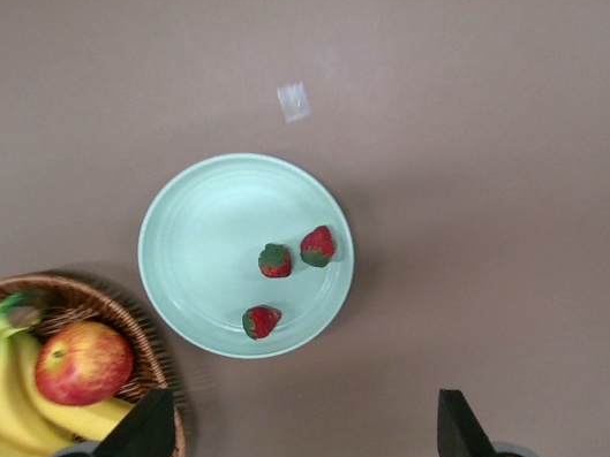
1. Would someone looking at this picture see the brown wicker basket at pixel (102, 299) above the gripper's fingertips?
yes
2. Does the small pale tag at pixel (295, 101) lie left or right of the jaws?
left
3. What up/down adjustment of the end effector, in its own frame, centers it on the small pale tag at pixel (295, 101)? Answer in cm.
up 15.8
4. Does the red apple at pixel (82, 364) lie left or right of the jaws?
left
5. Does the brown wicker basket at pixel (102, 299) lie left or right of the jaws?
left
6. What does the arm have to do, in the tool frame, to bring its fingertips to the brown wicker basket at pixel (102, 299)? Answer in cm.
left 20.3, down 2.2, forward 24.0
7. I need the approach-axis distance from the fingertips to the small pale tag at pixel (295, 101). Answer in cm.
25.9
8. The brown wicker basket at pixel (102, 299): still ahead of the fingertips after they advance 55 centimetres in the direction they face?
no
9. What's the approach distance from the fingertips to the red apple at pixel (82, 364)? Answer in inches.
8.2
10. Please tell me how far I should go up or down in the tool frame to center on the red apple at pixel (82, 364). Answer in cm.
down 7.1
